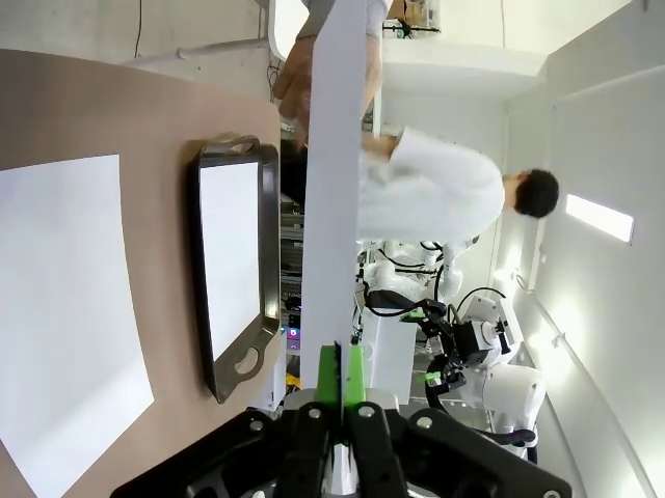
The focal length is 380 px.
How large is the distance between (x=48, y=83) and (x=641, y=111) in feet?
9.202

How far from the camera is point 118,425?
1.112ft

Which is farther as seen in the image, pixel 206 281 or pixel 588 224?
pixel 588 224

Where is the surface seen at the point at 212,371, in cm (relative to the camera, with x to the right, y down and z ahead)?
(-17.3, 17.5, 51.2)

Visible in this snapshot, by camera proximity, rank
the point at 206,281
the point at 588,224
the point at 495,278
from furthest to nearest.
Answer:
the point at 495,278
the point at 588,224
the point at 206,281

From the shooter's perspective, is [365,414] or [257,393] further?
[257,393]

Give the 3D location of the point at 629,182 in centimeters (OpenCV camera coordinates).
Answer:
(204.9, -48.1, 196.0)

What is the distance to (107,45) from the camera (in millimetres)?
1124

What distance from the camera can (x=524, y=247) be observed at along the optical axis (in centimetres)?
417.4

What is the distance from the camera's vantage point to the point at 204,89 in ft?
1.518

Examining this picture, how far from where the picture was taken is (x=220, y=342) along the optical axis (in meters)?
0.573

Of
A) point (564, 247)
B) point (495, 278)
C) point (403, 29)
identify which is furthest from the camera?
point (495, 278)

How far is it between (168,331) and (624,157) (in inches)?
112.31

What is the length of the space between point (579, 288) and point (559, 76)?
2078 millimetres

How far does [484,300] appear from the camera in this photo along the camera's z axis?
0.602 m

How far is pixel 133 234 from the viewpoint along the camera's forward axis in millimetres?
364

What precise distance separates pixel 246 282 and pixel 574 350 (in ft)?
10.065

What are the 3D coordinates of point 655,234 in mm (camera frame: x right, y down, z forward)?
(1977, -105, 1665)

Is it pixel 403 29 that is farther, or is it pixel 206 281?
pixel 403 29

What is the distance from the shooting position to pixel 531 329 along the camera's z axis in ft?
11.993

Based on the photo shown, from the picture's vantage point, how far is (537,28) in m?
3.408

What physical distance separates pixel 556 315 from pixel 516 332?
3.186m

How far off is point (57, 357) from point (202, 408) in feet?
1.020
